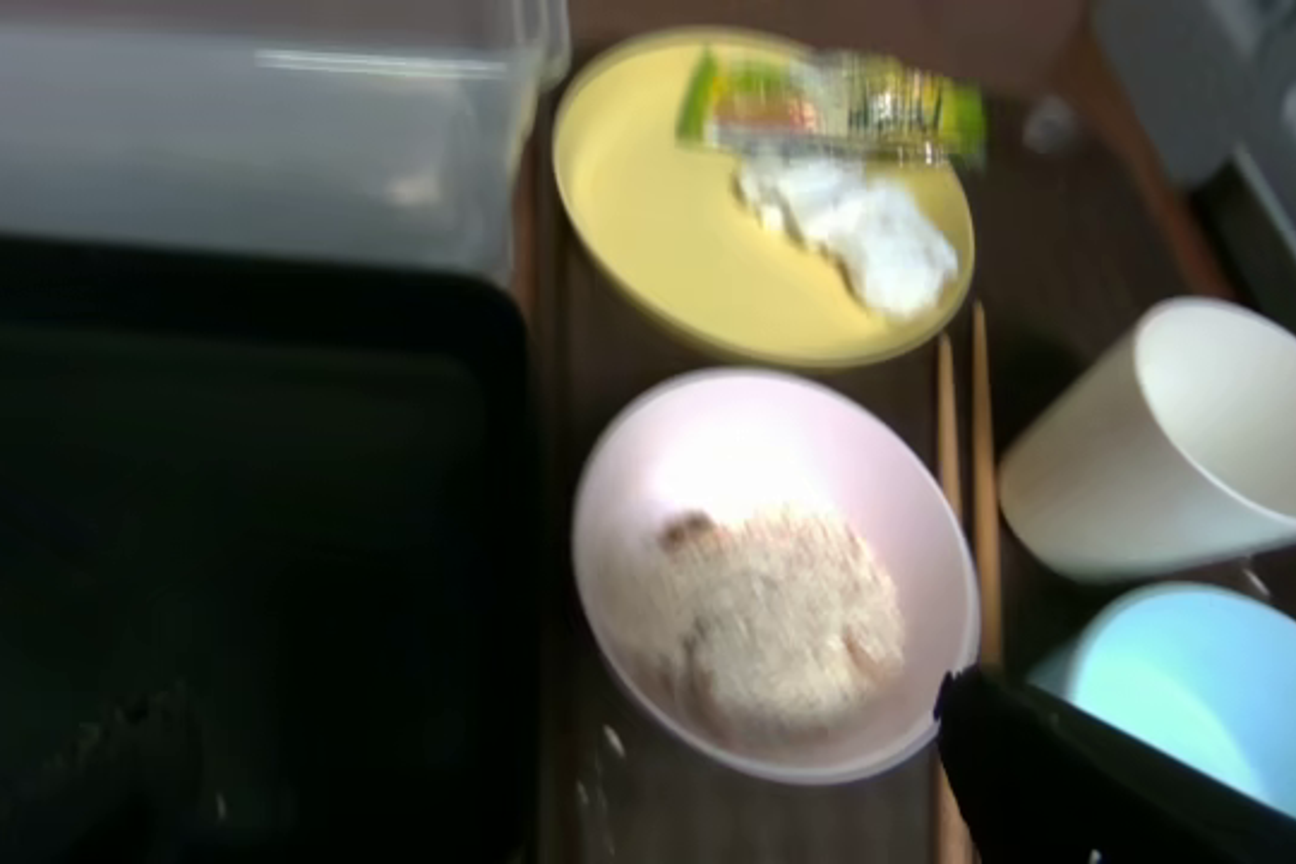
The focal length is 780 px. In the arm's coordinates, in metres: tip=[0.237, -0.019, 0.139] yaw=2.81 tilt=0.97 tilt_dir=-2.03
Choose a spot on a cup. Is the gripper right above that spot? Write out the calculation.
Cup: at (1165, 471)
Spot straight below the gripper: (469, 795)
Gap right in the image ≈ 0.187 m
Gap up in the image ≈ 0.081 m
Image right, in the arm's axes = (cos(yaw), sin(yaw)) = (cos(2.81), sin(2.81)) = (-0.946, 0.326)
Image up, in the arm's axes = (-sin(yaw), cos(yaw)) = (-0.326, -0.946)
Move = gap right * image right + gap up * image up = 0.187 * (-0.946, 0.326) + 0.081 * (-0.326, -0.946) = (-0.203, -0.016) m
Target = tip + move = (0.237, -0.019) + (-0.203, -0.016) = (0.034, -0.035) m
Length of the move = sqrt((-0.203)^2 + (-0.016)^2) = 0.204 m
Lined up (within 0.02 m)? 0.204 >= 0.02, so no
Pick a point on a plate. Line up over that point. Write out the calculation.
Plate: at (742, 291)
Spot straight below the gripper: (469, 795)
Gap right in the image ≈ 0.099 m
Gap up in the image ≈ 0.191 m
Image right, in the arm's axes = (cos(yaw), sin(yaw)) = (cos(2.81), sin(2.81)) = (-0.946, 0.326)
Image up, in the arm's axes = (-sin(yaw), cos(yaw)) = (-0.326, -0.946)
Move = gap right * image right + gap up * image up = 0.099 * (-0.946, 0.326) + 0.191 * (-0.326, -0.946) = (-0.156, -0.148) m
Target = tip + move = (0.237, -0.019) + (-0.156, -0.148) = (0.081, -0.167) m
Length of the move = sqrt((-0.156)^2 + (-0.148)^2) = 0.215 m
Lined up before moving (within 0.02 m)? 0.215 >= 0.02, so no
